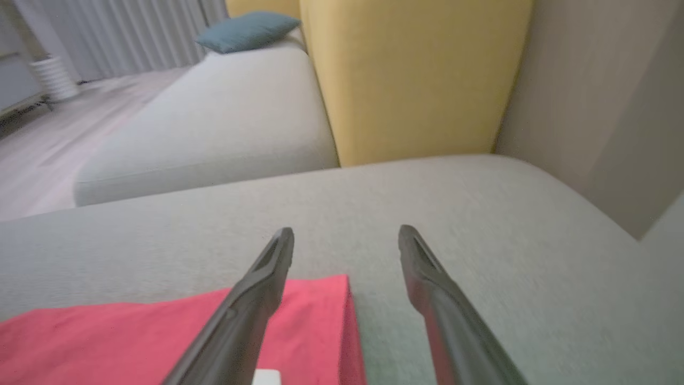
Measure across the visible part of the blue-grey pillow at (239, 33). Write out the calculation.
Physical size ≈ 54.1 cm
Endpoints: (201, 45), (294, 18)
Apparent size = √((294 − 201)² + (45 − 18)²) = 97 px
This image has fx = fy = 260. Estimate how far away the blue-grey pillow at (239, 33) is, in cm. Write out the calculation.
Depth = focal length × physical size / apparent size = 260 × 54.1 / 97 = 145.0 cm
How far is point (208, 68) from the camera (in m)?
1.055
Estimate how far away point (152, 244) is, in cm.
27.7
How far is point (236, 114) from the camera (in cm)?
61.2
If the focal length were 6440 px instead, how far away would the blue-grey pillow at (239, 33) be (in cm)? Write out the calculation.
Depth = focal length × physical size / apparent size = 6440 × 54.1 / 97 = 3591.8 cm
